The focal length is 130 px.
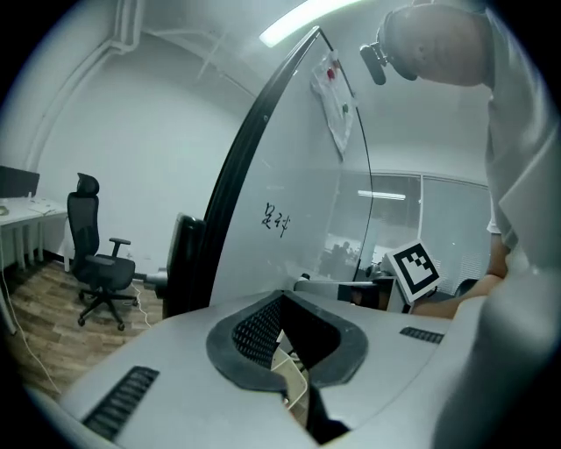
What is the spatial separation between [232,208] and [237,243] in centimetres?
3.4

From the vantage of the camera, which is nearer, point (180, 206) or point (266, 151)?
point (266, 151)

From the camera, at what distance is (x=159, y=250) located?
80.8cm

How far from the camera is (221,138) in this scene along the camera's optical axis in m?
1.051

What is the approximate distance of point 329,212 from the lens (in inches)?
10.86

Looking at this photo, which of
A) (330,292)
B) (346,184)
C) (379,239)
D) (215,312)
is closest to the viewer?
(215,312)

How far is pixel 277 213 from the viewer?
0.153 meters

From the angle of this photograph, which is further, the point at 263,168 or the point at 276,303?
the point at 263,168

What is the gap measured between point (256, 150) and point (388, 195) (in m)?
2.039

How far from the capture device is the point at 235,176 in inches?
4.10

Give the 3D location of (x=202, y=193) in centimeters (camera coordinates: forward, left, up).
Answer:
(102.0, 67.3, 27.4)

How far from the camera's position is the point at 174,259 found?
0.258 ft

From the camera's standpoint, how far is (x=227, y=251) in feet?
0.370

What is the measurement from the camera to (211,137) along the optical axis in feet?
3.235

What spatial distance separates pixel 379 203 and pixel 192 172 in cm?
216.6

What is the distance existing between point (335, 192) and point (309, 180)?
0.123 meters

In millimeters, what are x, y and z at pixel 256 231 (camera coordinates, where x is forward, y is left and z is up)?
(135, 25, -6)

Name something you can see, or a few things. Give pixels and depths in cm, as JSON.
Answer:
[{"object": "whiteboard", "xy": [288, 210], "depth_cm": 16.9}]
